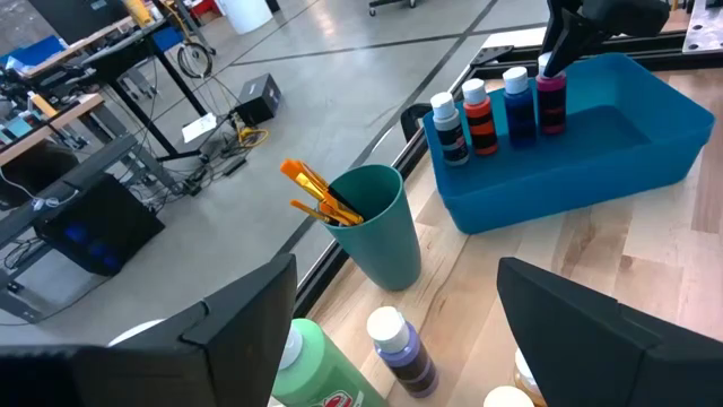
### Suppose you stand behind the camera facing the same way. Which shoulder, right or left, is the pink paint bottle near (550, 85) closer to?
Right.

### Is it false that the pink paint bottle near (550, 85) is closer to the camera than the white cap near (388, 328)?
Yes.

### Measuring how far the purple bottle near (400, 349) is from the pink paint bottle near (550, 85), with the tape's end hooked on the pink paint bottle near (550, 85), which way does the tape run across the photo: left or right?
Left.

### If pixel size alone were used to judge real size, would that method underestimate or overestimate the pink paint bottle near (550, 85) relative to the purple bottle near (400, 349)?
Underestimate.

